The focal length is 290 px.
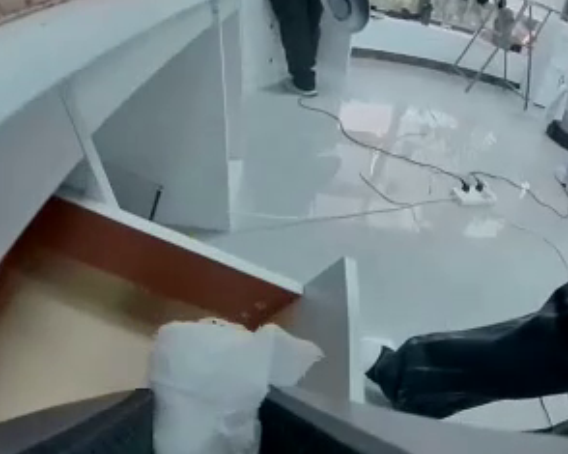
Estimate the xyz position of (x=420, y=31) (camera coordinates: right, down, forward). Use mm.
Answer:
(1441, -1922, 2672)

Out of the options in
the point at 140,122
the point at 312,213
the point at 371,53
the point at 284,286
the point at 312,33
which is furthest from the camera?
the point at 371,53

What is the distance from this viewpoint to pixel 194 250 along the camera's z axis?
0.771 feet

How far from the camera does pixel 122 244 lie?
0.750 feet

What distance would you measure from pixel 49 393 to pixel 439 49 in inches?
146.80

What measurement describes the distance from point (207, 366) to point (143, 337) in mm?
203

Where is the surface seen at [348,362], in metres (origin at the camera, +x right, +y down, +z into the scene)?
(0.047, 0.091, 0.192)

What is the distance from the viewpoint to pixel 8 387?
15.4cm

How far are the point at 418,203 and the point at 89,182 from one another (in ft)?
4.218

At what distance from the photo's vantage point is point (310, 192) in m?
1.200

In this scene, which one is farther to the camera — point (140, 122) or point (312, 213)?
point (312, 213)

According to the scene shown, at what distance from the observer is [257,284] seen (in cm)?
26.3

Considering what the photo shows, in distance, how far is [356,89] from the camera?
2082 millimetres

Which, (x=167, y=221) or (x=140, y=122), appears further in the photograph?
(x=167, y=221)

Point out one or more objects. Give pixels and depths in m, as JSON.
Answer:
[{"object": "open drawer", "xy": [39, 329], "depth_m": 0.197}]

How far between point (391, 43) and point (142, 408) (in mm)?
3418

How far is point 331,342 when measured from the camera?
213 mm

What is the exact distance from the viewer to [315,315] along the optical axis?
0.242m
